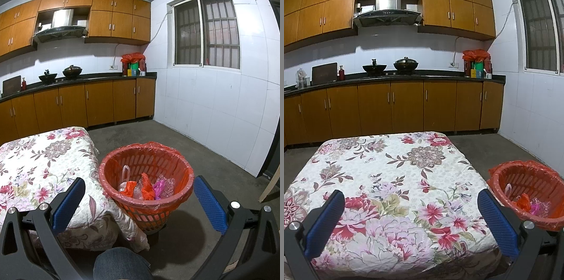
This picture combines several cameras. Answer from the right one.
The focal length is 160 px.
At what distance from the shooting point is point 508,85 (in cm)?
195.5

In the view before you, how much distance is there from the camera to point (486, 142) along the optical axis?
2003 mm

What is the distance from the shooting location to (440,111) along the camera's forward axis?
1983 millimetres

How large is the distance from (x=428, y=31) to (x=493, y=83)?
1.192 m

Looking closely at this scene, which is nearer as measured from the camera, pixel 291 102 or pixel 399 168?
pixel 399 168

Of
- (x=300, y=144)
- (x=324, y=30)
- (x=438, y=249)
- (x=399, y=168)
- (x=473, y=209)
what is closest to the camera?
(x=438, y=249)

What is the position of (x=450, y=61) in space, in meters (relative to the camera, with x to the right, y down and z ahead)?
(0.428, -1.223, 2.313)

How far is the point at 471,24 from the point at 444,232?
2474mm

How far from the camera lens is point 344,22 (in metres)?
1.460

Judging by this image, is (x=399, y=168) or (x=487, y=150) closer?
(x=399, y=168)

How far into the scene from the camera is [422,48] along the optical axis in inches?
84.67

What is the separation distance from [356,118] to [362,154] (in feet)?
4.546

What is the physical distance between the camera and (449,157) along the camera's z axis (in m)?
0.537

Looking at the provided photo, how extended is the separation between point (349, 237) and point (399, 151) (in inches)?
14.64

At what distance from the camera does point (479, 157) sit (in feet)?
5.279

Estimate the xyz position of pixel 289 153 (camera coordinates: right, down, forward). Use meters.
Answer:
(-1.783, 0.151, 1.592)

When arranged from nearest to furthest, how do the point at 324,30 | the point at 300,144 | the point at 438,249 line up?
the point at 438,249
the point at 324,30
the point at 300,144

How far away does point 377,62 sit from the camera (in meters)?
2.082

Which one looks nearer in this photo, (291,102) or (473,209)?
(473,209)

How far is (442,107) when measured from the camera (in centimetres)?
196.7

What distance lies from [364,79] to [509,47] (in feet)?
6.388

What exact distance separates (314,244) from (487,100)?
2.291 m

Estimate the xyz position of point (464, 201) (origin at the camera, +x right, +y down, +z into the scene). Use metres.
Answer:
(0.094, 0.136, 0.338)
